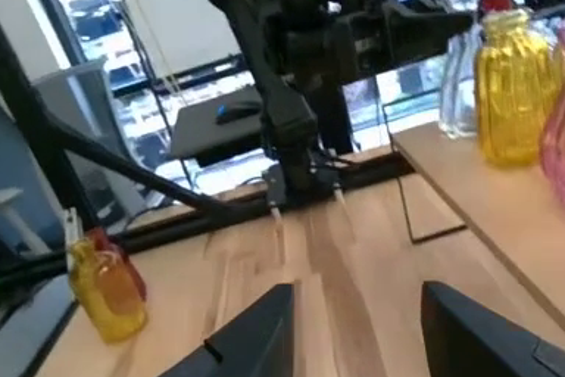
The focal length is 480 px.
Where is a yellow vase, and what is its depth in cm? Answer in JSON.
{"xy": [517, 74], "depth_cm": 34.7}
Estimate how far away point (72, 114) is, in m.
1.818
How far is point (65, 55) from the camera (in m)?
3.404
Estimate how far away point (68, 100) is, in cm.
178.3
